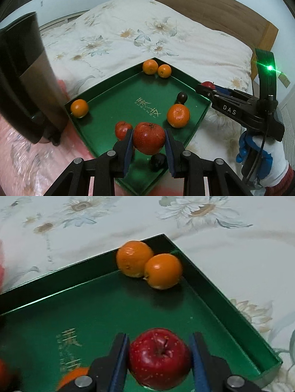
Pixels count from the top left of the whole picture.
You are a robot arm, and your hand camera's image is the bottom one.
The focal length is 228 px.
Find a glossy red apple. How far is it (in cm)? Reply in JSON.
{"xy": [159, 358], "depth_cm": 9.6}
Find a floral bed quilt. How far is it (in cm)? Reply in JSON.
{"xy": [294, 217], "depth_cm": 29.7}
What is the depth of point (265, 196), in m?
0.357
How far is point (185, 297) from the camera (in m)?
0.242
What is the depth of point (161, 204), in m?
0.418
